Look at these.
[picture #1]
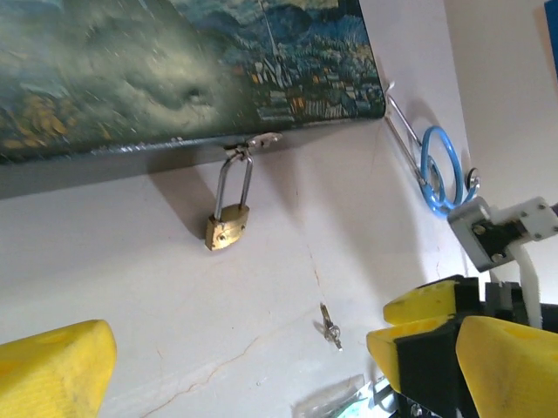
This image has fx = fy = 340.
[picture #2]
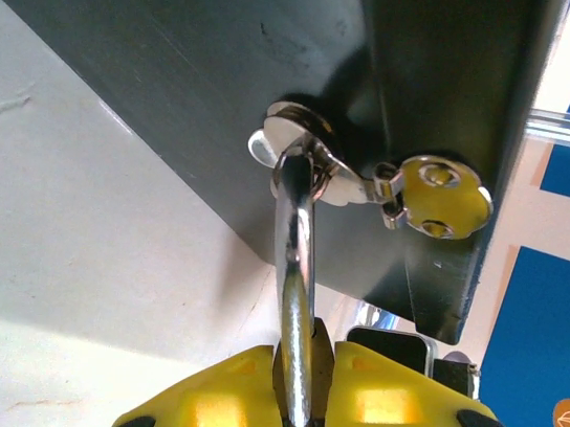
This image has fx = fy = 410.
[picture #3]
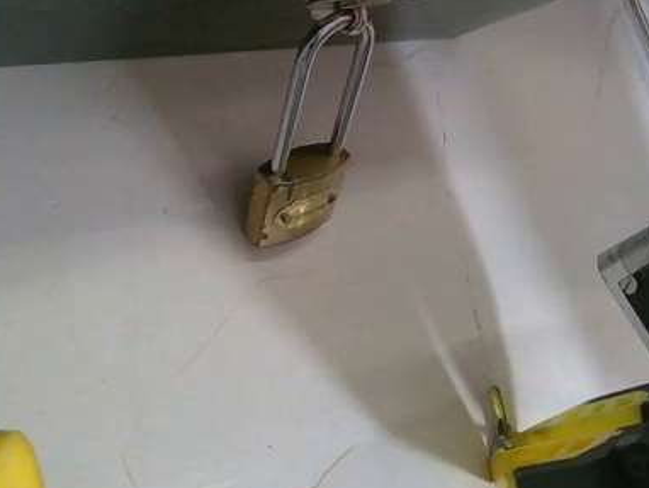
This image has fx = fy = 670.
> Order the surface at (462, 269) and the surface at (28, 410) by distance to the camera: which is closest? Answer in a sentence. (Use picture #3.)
Comparing the surface at (462, 269) and the surface at (28, 410), the smaller distance from the camera belongs to the surface at (28, 410).
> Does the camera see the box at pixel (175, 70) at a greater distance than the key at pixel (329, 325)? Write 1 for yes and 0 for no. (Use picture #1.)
0
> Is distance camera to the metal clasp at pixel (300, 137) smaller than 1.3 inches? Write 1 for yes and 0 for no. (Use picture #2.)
0
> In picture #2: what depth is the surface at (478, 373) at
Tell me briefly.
The camera depth at the surface at (478, 373) is 8 inches.
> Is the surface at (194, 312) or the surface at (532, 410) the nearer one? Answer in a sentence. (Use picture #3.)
Of the surface at (194, 312) and the surface at (532, 410), nearest the camera position is the surface at (194, 312).
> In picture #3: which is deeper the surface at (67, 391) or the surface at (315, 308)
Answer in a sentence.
Comparing how far the surface at (67, 391) and the surface at (315, 308) are from the camera, the farther is the surface at (315, 308).
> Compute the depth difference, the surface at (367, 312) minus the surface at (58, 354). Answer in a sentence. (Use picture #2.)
From the camera, the surface at (367, 312) is more distant than the surface at (58, 354) by 11 inches.
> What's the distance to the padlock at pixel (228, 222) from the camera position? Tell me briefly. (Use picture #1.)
The padlock at pixel (228, 222) sits 9 inches from the camera.
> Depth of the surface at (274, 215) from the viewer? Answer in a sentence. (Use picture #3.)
The z-distance from the camera to the surface at (274, 215) is 7 inches.
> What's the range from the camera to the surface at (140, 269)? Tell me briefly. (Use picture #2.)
The camera depth at the surface at (140, 269) is 5 inches.
